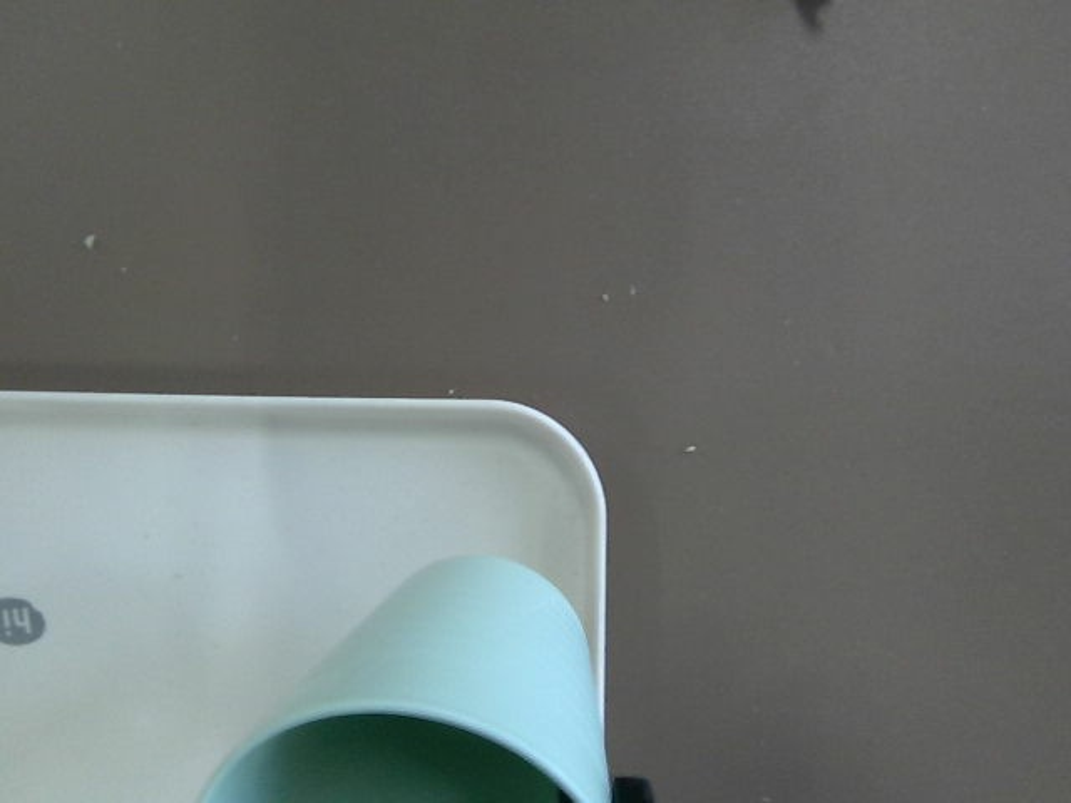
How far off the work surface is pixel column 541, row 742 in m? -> 0.09
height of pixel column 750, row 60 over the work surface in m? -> 0.00
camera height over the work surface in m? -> 0.24
